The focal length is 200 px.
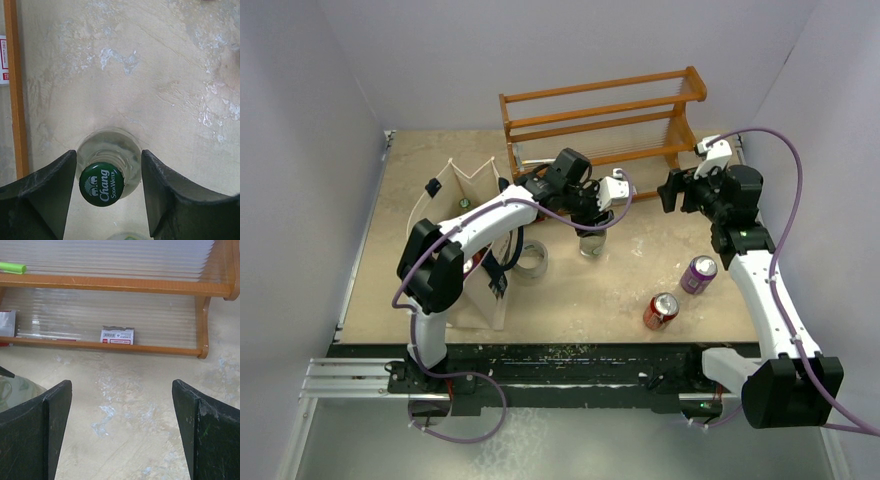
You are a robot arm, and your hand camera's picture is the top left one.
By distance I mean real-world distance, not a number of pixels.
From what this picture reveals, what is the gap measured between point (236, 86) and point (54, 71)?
0.266 meters

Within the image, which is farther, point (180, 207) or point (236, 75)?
point (236, 75)

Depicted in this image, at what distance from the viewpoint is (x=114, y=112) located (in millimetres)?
284

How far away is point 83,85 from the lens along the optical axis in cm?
28.6

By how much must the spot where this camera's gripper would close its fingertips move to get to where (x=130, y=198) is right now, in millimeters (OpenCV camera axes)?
(24, 88, 133)

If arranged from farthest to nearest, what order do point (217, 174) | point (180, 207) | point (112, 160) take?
point (217, 174)
point (112, 160)
point (180, 207)

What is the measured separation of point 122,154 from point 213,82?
208 mm

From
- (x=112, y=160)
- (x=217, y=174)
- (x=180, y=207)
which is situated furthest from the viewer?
(x=217, y=174)

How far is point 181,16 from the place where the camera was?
28.5 cm

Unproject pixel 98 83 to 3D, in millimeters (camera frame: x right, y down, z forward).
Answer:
(-32, -54, 286)

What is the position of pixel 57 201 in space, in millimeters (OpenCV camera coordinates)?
(-33, 43, 101)

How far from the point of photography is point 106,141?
0.159 meters

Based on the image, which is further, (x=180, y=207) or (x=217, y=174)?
(x=217, y=174)

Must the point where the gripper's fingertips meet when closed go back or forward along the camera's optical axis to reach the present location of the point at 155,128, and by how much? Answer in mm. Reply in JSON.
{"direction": "forward", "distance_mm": 134}

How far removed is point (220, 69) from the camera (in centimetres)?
28.2

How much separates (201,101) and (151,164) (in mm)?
204

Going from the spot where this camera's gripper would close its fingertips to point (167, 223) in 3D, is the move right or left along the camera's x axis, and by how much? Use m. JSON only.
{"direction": "right", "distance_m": 0.027}

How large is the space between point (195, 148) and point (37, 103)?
0.240 m

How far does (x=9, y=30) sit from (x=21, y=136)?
0.146m

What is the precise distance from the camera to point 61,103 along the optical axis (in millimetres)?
286

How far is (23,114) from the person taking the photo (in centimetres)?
27.6

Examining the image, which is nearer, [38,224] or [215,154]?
[38,224]

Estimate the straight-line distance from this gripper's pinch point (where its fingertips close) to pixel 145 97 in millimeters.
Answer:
155

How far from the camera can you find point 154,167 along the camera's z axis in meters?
0.107

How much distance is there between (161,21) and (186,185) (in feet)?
0.882

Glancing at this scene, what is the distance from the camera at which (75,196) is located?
0.283 metres

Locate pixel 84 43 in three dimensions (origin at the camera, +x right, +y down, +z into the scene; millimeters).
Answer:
(-52, -113, 287)
